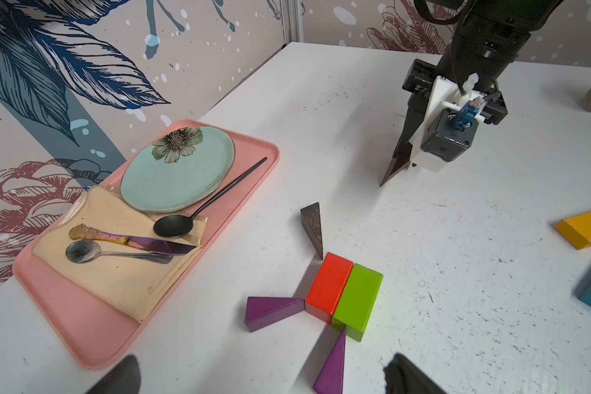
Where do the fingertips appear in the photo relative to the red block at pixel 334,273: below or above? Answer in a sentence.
The fingertips appear below the red block at pixel 334,273 in the photo.
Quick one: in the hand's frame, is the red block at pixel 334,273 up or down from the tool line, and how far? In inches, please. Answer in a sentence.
The up/down offset of the red block at pixel 334,273 from the tool axis, in gripper coordinates, is 3.2 inches down.
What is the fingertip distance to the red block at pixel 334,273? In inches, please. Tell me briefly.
About 7.4 inches from the red block at pixel 334,273.
